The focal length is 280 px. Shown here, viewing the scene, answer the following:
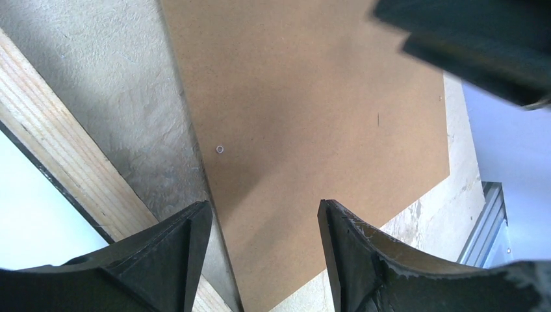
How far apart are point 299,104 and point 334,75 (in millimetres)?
44

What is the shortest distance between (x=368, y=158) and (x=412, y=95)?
9.9 centimetres

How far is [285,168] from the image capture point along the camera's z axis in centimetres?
19.6

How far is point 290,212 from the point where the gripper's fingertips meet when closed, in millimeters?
57

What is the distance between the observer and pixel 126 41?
0.133 meters

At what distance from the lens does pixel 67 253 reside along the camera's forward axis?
0.124m

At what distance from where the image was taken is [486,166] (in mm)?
466

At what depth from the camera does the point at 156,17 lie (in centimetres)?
14.0

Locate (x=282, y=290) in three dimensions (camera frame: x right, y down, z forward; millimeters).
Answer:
(2, 95, 201)

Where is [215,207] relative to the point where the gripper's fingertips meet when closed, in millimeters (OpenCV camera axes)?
(-30, 4, 18)

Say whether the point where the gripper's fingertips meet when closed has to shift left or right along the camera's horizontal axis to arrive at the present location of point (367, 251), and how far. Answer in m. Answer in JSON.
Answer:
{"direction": "right", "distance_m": 0.033}

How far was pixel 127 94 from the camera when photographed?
0.134m

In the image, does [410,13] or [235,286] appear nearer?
[410,13]

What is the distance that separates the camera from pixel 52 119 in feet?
0.341

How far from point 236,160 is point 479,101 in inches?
15.86

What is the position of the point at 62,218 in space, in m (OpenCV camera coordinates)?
(-0.096, 0.027, 0.122)

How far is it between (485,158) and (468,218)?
0.381 feet

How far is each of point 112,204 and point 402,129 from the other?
26.2cm

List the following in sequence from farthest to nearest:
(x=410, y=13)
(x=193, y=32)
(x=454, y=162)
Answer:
(x=454, y=162), (x=193, y=32), (x=410, y=13)

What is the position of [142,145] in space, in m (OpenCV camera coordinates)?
(-0.069, -0.006, 0.140)

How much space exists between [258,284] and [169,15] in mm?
170

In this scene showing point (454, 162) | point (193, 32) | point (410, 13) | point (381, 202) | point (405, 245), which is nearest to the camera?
point (405, 245)

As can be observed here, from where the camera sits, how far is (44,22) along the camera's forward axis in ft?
0.377

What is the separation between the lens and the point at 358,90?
23.8 cm

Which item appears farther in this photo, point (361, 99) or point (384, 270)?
point (361, 99)

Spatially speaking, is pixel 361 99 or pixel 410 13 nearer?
pixel 410 13

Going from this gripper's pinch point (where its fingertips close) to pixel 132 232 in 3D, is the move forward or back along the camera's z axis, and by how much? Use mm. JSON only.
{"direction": "back", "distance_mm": 24}
